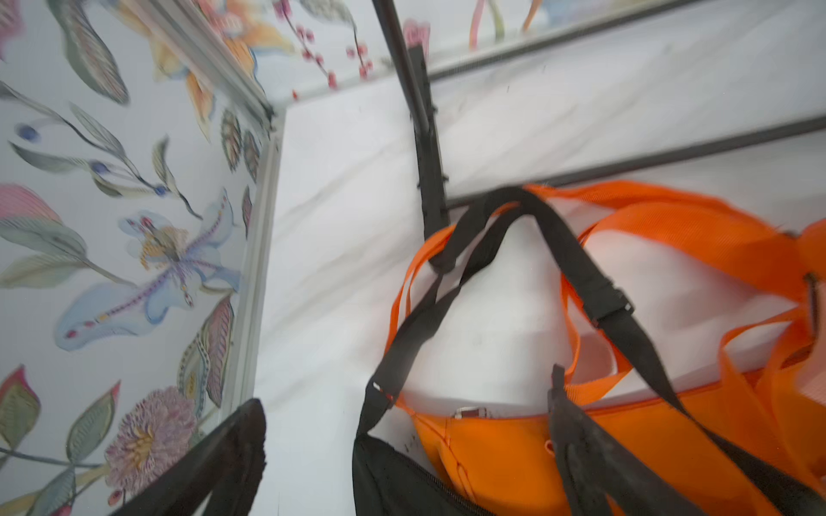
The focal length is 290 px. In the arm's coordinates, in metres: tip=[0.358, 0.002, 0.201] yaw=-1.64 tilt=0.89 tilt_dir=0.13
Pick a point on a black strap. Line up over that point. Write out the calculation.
Black strap: at (606, 307)
Where the gripper would land: (457, 393)
Offset right in the image: about 0.120 m
Offset up in the image: about 0.058 m
Image right, in the arm's axes = (cos(yaw), sin(yaw)) = (cos(-1.64), sin(-1.64)) = (-0.069, -0.998)
Image up, in the arm's axes = (-sin(yaw), cos(yaw)) = (0.998, -0.069)
Move = offset right * image right + offset up * image up = 0.120 * (-0.069, -0.998) + 0.058 * (0.998, -0.069) = (0.050, -0.124) m
New position = tip + move = (0.358, 0.002) + (0.050, -0.124) = (0.408, -0.122) m
Length of the move = sqrt(0.050^2 + (-0.124)^2) = 0.134 m
Lined up before the move (within 0.02 m)? 0.134 >= 0.02, so no
